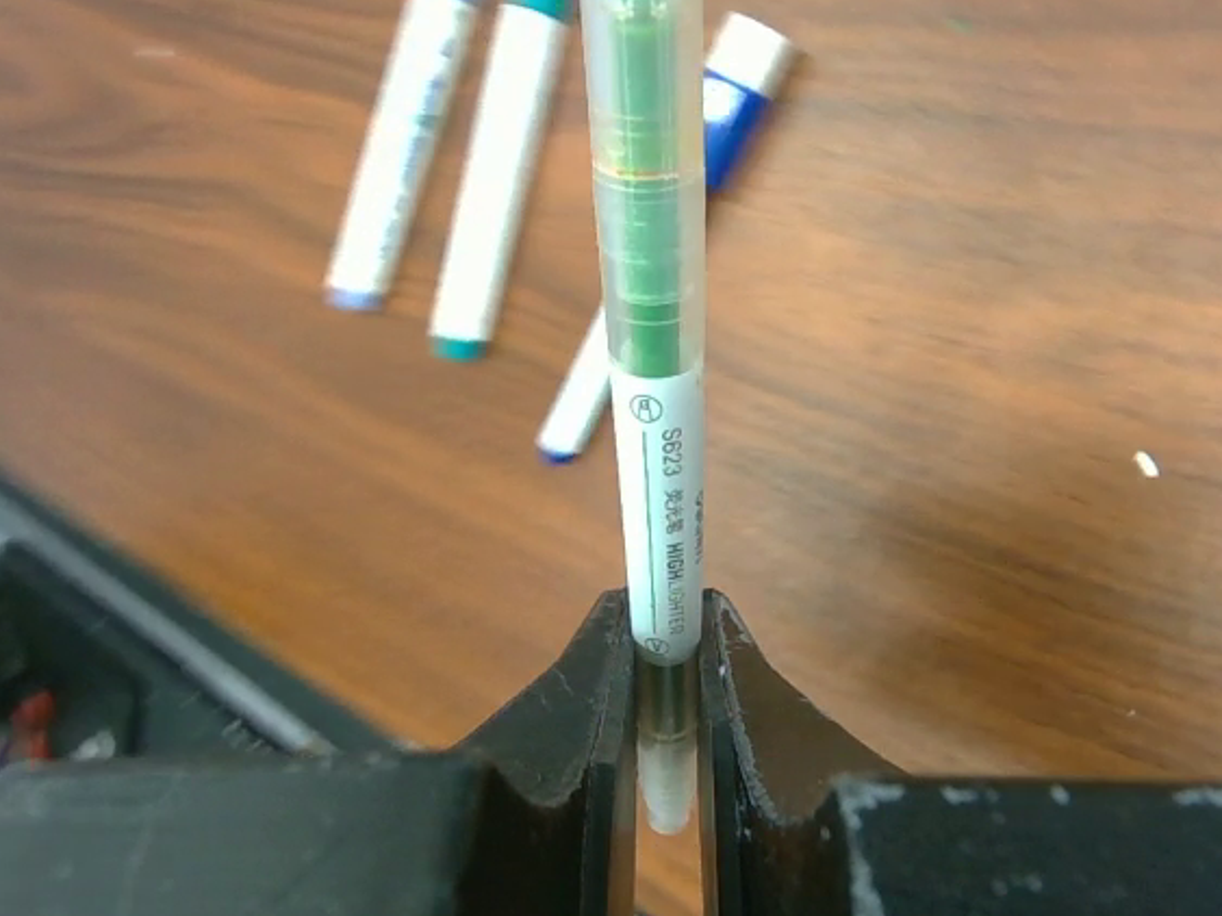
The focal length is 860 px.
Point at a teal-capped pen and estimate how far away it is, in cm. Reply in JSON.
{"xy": [532, 20], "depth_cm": 21.7}
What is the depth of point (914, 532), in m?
0.192
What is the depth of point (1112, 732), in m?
0.177
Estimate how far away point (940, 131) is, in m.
0.180
